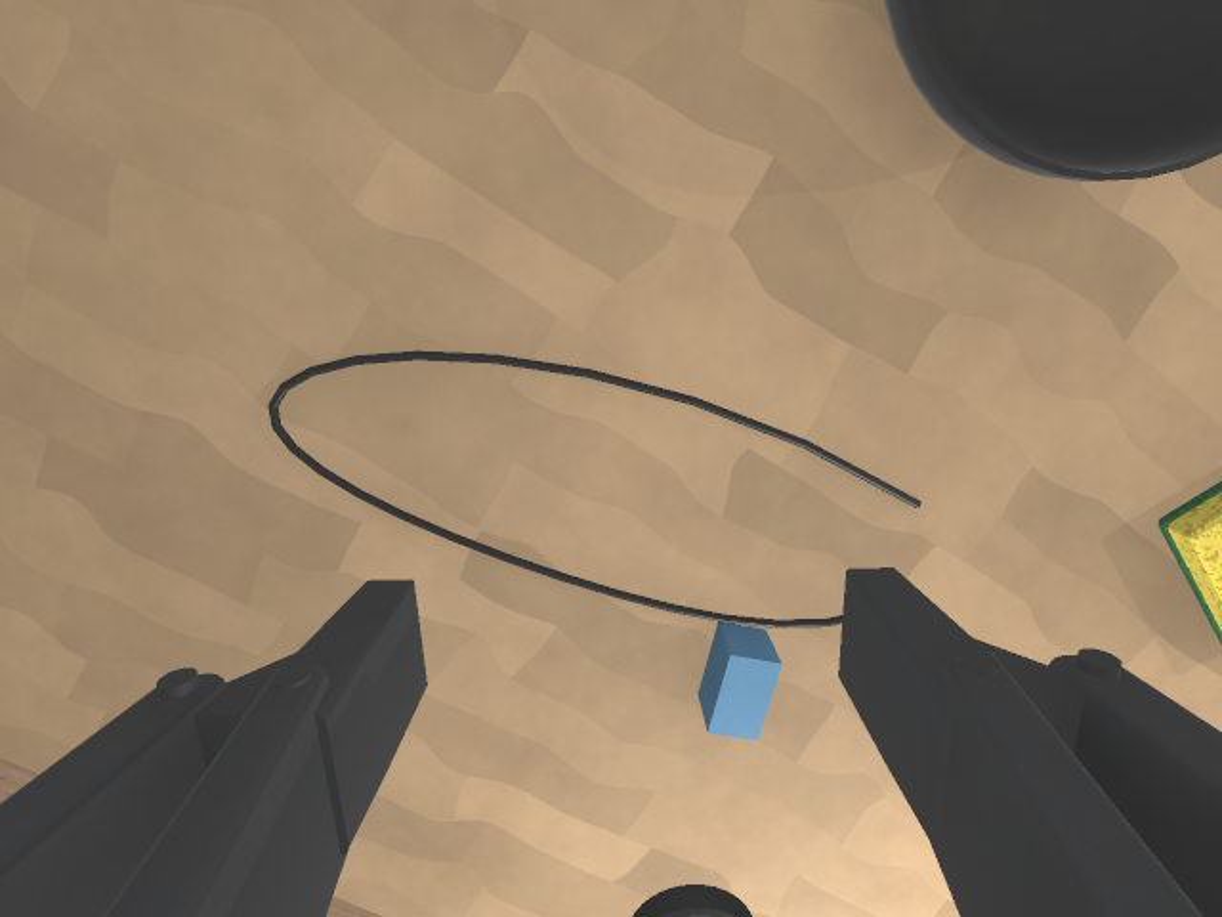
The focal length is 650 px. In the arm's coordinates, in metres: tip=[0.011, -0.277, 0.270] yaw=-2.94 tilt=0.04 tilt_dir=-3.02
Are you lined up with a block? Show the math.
Block: pixel (737, 681)
Going straight down, the gripper lands at: (605, 393)
Gap right in the image ≈ 0.067 m
Gap up in the image ≈ -0.157 m
Image right, in the arm's axes = (cos(yaw), sin(yaw)) = (cos(-2.94), sin(-2.94)) = (-0.980, -0.200)
Image up, in the arm's axes = (-sin(yaw), cos(yaw)) = (0.200, -0.980)
Move = gap right * image right + gap up * image up = 0.067 * (-0.980, -0.200) + (-0.157) * (0.200, -0.980) = (-0.097, 0.140) m
New position = tip + move = (0.011, -0.277) + (-0.097, 0.140) = (-0.086, -0.137) m
Length of the move = sqrt((-0.097)^2 + 0.140^2) = 0.170 m
Lined up (within 0.02 m)? 0.170 >= 0.02, so no
